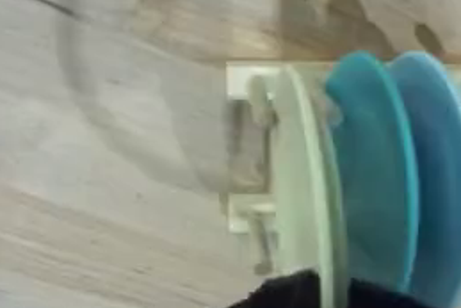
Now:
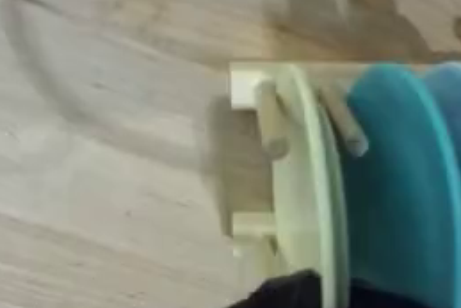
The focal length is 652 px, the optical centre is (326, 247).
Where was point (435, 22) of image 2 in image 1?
[399, 27]
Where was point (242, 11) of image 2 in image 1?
[236, 19]
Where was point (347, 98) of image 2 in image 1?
[325, 87]
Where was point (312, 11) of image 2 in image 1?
[294, 18]
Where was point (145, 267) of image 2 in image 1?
[152, 245]
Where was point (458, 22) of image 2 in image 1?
[418, 27]
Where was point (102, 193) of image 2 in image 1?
[116, 177]
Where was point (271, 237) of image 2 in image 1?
[263, 215]
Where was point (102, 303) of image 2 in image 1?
[114, 279]
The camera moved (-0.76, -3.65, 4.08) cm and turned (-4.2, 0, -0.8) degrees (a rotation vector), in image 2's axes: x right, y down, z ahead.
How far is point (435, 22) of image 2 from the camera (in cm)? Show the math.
In image 1: (399, 27)
Lens distortion: small
Corrected for the turn = (399, 27) rotated by (4.2, 0, 0.8) degrees = (405, -27)
Disparity in y = -27 − 22 = -49 px
Pixels from centre = -27 − 247 = -274 px
Depth = (focal length × move down − pixels from centre × move ahead) ÷ disparity = (652 × (-3.65) − (-274) × 4.08) ÷ (-49) = (-2379.8 − (-1117.92)) ÷ (-49) = -1261.88 ÷ (-49) = 25.8 cm
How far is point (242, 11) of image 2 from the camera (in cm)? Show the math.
In image 1: (236, 19)
Lens distortion: small
Corrected for the turn = (236, 19) rotated by (4.2, 0, 0.8) degrees = (237, -37)
Disparity in y = -37 − 11 = -48 px
Pixels from centre = -37 − 247 = -284 px
Depth = (focal length × move down − pixels from centre × move ahead) ÷ disparity = (652 × (-3.65) − (-284) × 4.08) ÷ (-48) = (-2379.8 − (-1158.72)) ÷ (-48) = -1221.08 ÷ (-48) = 25.4 cm
